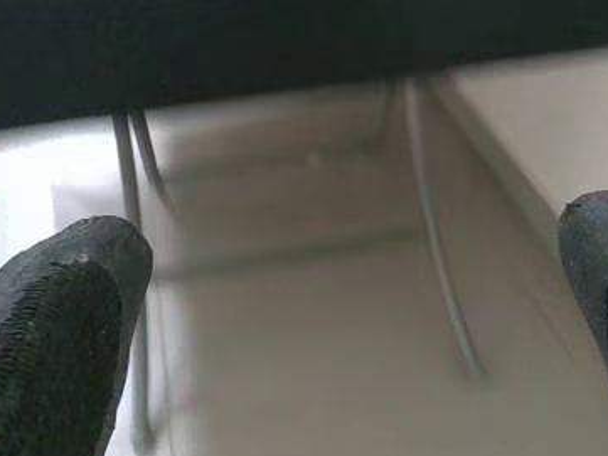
Which is nearer to the camera, would you say: the surface at [4, 334] or the surface at [374, 445]?
=> The surface at [4, 334].
Which of the surface at [22, 270] and the surface at [378, 450] is at the greater distance from the camera?
=> The surface at [378, 450].
Please report the distance between the lens and the surface at [593, 296]. I need it in cm. A rough figure will do.
=> Around 9 cm.
How far apart are the surface at [593, 296] and the surface at [22, 270] in real space, point to point, in cm? A rough figure will do.
=> Around 7 cm.
nearer the camera? the surface at [448, 381] or the surface at [103, 305]
=> The surface at [103, 305].
Estimate the distance that separates the surface at [103, 305] and the surface at [448, 381]. I need it in cm. A rough figure will do.
=> Around 92 cm.
